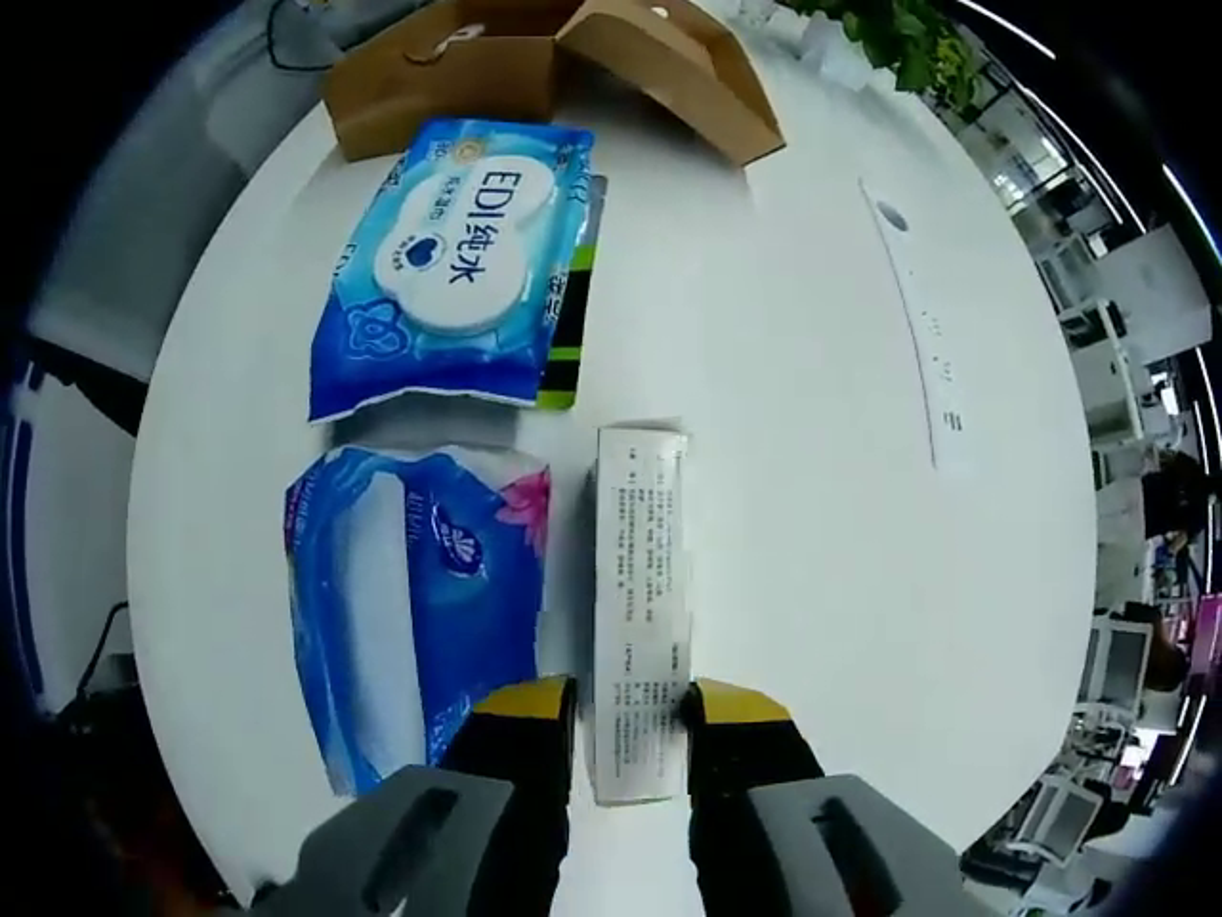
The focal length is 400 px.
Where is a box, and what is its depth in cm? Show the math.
Location: (642, 619)
Edge pixels: (596, 616), (688, 616)
Size in the image = 688 - 596 = 92 px
Actual size ≈ 2.5 cm
Distance from the camera = focal length · actual size / size in the image = 400 · 2.5 / 92 = 10.9 cm
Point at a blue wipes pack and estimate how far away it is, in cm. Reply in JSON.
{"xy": [451, 272], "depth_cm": 13.5}
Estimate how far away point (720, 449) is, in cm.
18.7
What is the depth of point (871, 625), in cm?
19.4
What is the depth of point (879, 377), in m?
0.217
